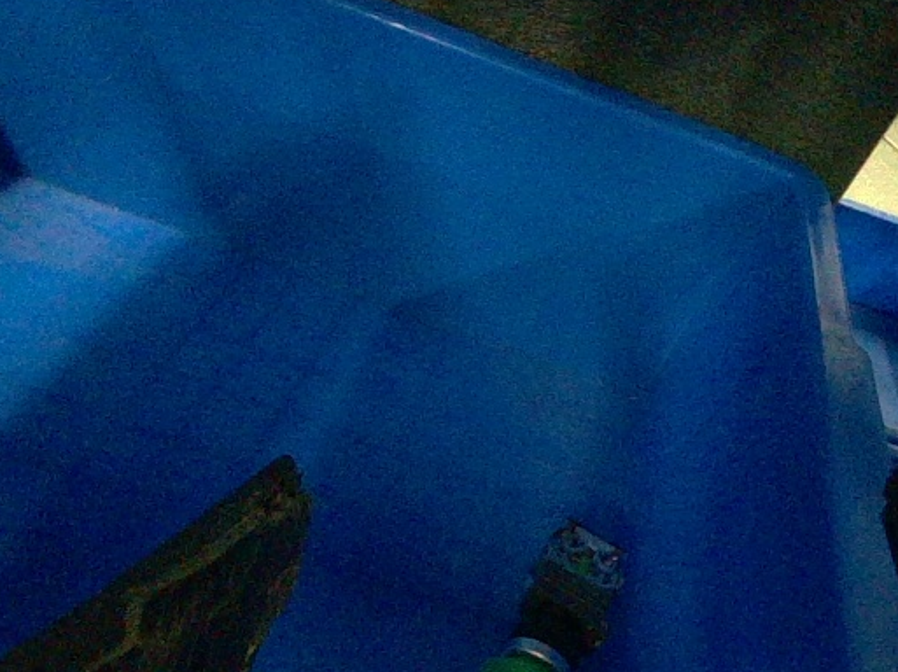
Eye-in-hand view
* **the green button seen at (555, 634) vertical alignment error from the gripper axis, hand camera:** down 0.173 m
* **approach-axis distance from the fingertips to the green button seen at (555, 634):** 0.097 m
* **sideways alignment to the green button seen at (555, 634):** left 0.002 m
